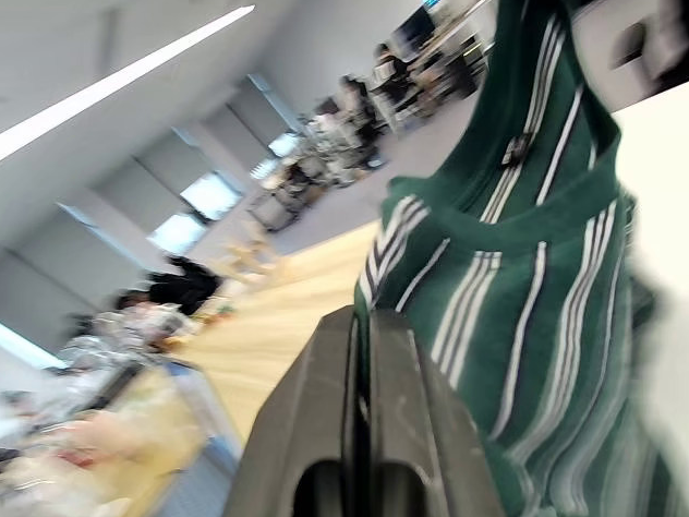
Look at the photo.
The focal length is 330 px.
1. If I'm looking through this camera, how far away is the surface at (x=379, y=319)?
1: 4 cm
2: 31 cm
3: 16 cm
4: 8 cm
4
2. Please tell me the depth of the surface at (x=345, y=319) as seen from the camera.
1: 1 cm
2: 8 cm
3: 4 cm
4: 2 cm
2
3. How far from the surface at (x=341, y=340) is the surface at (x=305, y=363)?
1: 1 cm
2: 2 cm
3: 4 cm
1
